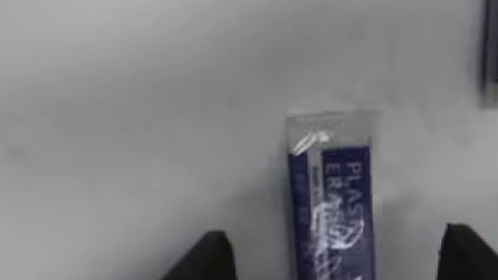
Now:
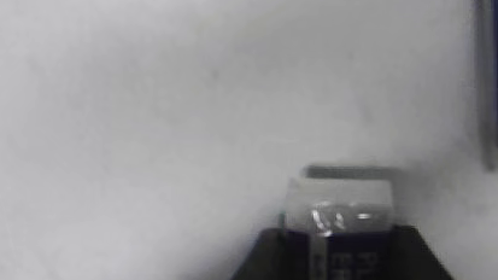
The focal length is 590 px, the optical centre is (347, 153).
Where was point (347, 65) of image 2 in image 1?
[384, 12]
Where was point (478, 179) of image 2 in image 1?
[473, 114]
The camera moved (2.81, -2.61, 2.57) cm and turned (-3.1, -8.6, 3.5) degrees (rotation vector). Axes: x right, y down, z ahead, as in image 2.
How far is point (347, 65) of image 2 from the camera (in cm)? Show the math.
Same point in image 1: (384, 12)
Lens distortion: small
Corrected for the turn = (384, 12) rotated by (3.1, 8.6, -3.5) degrees = (466, -30)
Disparity in x = 466 - 347 = 119 px
Pixels from centre = 466 - 347 = 119 px
Depth = (focal length * move right - pixels from centre * move ahead) / disparity = (590 * 2.81 - 119 * 2.57) / 119 = (1657.9 - 305.83) / 119 = 1352.07 / 119 = 11.4 cm
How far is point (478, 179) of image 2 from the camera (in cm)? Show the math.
Same point in image 1: (473, 114)
Lens distortion: small
Corrected for the turn = (473, 114) rotated by (3.1, 8.6, -3.5) degrees = (567, 68)
Disparity in y = 68 - 179 = -111 px
Pixels from centre = 68 - 153 = -85 px
Depth = (focal length * move down - pixels from centre * move ahead) / disparity = (590 * (-2.61) - (-85) * 2.57) / (-111) = (-1539.9 - (-218.45)) / (-111) = -1321.45 / (-111) = 11.9 cm
